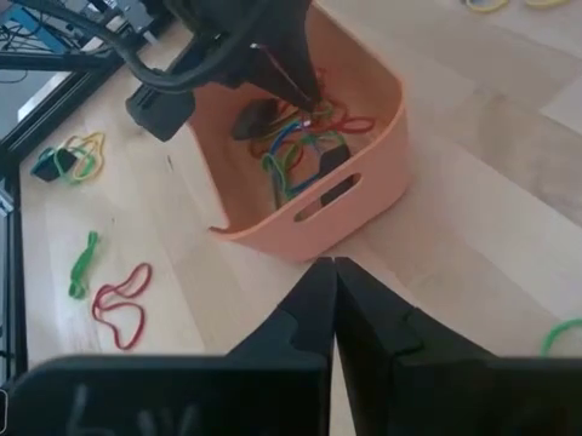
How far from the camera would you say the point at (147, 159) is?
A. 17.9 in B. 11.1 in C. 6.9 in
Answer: A
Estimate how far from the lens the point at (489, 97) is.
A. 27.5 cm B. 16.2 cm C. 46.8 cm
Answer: A
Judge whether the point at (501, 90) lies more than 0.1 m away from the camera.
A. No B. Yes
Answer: B
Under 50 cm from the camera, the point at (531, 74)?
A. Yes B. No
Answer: A
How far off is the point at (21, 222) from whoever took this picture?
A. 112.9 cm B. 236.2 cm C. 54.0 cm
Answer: C
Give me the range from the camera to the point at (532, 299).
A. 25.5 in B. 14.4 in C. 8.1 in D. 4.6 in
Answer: C
